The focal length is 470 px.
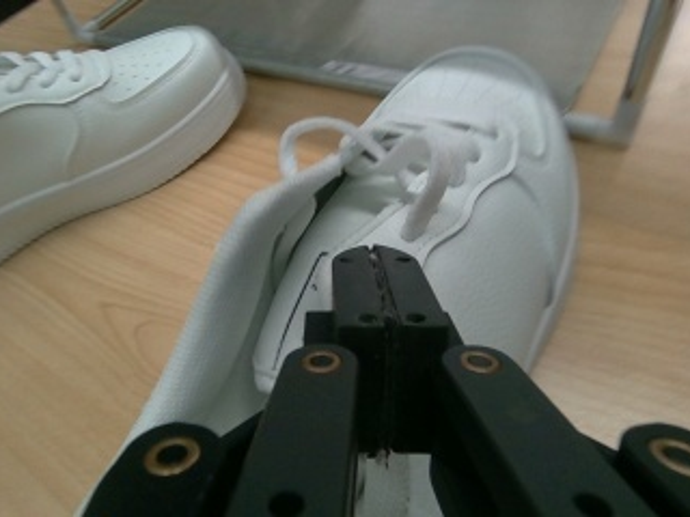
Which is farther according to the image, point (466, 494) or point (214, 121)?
point (214, 121)

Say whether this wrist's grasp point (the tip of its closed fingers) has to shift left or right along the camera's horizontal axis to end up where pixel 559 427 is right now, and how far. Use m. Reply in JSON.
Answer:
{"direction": "right", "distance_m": 0.021}

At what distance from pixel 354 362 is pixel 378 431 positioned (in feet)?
0.054

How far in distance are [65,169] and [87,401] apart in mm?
133

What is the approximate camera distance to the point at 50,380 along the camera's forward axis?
22.7cm

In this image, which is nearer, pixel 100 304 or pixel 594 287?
pixel 594 287

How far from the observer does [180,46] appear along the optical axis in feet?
0.928

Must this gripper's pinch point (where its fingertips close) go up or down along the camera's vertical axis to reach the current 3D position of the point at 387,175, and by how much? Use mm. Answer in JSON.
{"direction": "up", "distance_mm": 37}

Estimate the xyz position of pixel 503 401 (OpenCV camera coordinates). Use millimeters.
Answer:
(21, 19, 63)

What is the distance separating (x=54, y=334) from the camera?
0.243 m

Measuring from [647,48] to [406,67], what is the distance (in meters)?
0.150

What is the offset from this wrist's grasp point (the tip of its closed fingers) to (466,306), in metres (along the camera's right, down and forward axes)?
(0.033, 0.009, 0.036)

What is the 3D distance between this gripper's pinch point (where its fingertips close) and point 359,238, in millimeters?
56

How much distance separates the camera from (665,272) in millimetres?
203

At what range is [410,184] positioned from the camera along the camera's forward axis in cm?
17.0

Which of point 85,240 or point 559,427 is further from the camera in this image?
point 85,240

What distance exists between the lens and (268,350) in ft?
0.472

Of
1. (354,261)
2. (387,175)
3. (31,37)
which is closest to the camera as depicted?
(354,261)

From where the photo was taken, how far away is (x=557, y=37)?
1.019 ft

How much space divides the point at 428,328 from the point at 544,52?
28.9 centimetres

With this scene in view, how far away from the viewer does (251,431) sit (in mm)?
65

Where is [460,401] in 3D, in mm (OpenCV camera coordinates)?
(16, 20, 66)

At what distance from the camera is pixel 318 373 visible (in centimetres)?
7.0

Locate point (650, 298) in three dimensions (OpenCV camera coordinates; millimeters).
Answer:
(127, 17, 198)

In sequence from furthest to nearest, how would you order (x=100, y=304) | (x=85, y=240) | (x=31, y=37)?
(x=31, y=37)
(x=85, y=240)
(x=100, y=304)

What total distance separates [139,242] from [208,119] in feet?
0.289

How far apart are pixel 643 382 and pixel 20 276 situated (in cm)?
32.3
